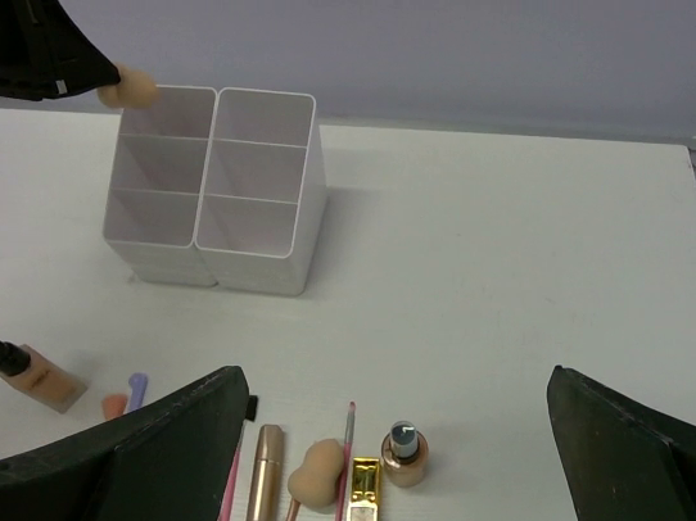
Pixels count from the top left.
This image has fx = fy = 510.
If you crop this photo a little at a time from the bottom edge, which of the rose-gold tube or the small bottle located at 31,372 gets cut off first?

the rose-gold tube

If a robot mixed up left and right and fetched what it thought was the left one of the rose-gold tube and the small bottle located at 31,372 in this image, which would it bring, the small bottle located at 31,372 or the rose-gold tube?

the rose-gold tube

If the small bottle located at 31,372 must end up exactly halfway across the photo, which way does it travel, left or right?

right

